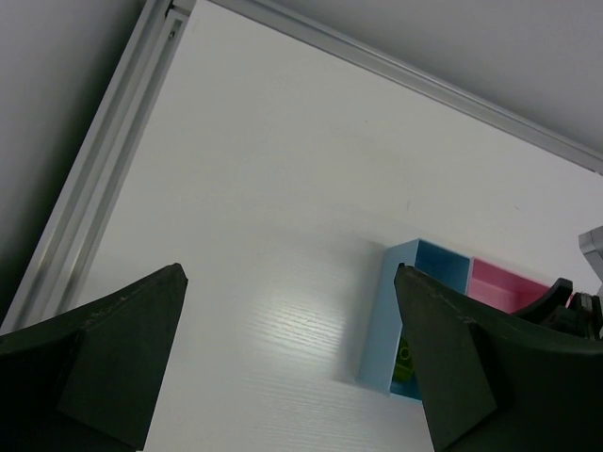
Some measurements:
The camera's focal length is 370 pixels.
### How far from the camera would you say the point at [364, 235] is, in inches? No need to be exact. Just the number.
18

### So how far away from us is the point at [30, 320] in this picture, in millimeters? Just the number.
352

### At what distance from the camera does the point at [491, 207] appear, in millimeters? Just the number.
539

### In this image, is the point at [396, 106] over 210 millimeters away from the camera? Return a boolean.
true

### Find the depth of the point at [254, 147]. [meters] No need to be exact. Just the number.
0.44

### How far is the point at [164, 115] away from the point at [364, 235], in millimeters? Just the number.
276

